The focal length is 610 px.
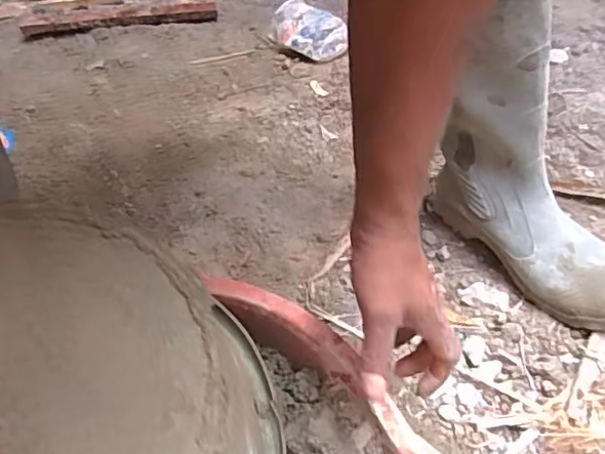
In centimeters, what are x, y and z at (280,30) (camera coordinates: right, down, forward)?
(-4.4, -37.3, 114.8)

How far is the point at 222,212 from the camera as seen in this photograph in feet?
2.561

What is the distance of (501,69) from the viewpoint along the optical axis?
1.913 feet

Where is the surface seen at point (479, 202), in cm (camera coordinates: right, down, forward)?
(19.9, -2.8, 70.0)

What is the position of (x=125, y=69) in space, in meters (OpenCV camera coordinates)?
(-0.336, -0.299, 1.131)

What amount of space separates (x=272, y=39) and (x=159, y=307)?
100.0 centimetres

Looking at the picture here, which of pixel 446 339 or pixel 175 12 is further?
pixel 175 12

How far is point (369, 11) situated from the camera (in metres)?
0.384

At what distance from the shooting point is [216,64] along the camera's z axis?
1.152m

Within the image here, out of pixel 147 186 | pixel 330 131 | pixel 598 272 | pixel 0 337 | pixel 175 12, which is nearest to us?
pixel 0 337

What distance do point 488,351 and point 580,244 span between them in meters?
0.159

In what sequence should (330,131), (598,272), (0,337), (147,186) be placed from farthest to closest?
1. (330,131)
2. (147,186)
3. (598,272)
4. (0,337)

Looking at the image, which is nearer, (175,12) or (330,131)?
(330,131)

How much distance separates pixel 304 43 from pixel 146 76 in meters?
0.299

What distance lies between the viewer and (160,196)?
80.5cm

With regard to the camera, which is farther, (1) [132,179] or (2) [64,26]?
(2) [64,26]

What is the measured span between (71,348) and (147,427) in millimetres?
50

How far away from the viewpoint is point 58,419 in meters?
0.257

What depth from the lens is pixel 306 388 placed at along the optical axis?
1.725ft

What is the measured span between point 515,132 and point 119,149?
571 mm

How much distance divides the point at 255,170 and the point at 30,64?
0.628m

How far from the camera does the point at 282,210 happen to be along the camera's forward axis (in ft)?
2.605

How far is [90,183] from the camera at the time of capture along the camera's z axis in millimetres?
840
